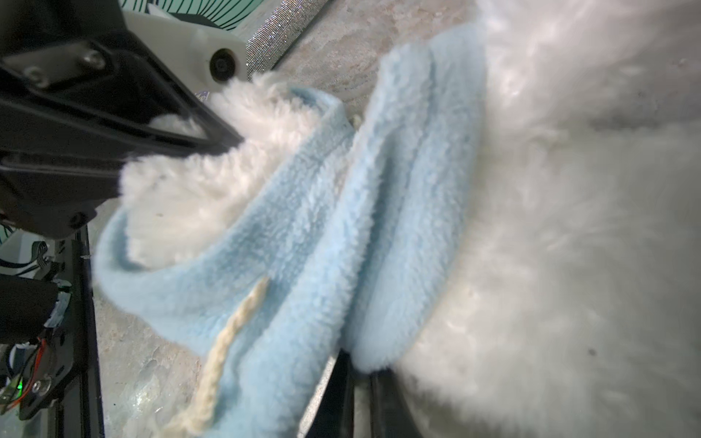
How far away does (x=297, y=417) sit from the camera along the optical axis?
7.0 centimetres

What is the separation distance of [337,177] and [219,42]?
0.145 m

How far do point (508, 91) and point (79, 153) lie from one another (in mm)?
127

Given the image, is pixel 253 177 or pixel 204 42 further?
pixel 204 42

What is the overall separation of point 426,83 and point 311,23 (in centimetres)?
40.5

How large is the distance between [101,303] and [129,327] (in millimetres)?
70

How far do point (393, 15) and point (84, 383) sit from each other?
1.628 feet

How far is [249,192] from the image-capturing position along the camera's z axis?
3.11 inches

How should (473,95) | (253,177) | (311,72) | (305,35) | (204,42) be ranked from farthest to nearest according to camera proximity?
(305,35) > (311,72) > (204,42) > (253,177) > (473,95)

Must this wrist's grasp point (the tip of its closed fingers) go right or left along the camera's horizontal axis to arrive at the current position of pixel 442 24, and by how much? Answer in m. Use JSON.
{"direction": "right", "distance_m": 0.089}

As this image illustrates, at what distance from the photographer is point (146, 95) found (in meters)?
0.104

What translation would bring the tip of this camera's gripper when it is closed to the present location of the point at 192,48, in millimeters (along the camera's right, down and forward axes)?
(-101, -146, 55)

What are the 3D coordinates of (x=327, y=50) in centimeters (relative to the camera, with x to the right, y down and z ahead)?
(-4.4, -20.5, 32.7)

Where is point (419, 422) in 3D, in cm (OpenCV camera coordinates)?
(1.7, 5.7, 7.3)

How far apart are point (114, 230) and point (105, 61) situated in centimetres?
6.2

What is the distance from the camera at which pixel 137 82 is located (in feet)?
0.332

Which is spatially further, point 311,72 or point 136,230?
point 311,72

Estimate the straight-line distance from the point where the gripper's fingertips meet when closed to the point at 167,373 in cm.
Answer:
21.4

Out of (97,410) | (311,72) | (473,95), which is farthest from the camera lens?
(311,72)

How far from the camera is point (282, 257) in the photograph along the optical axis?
0.247 feet

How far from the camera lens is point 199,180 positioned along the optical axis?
8.3 cm

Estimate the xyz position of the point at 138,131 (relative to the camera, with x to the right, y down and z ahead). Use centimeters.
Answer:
(-7.3, -2.6, 8.1)

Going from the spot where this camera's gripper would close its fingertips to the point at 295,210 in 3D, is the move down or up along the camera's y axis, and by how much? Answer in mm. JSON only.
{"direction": "up", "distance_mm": 52}

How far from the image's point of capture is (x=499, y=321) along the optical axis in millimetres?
63

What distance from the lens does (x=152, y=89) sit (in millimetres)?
102

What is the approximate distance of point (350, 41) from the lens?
0.316 meters
